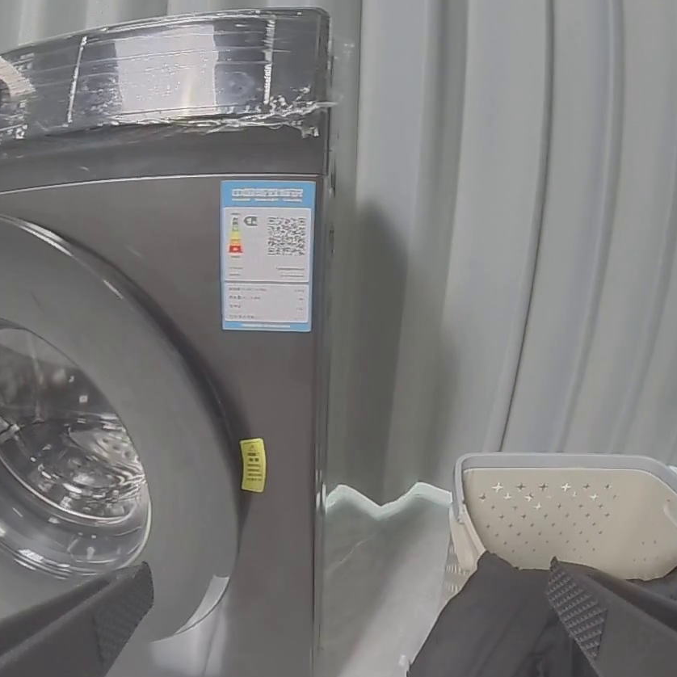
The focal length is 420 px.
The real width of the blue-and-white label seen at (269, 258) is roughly 67 millimetres.
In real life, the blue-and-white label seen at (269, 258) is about 112 millimetres long.
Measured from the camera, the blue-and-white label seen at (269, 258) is 299 millimetres away.
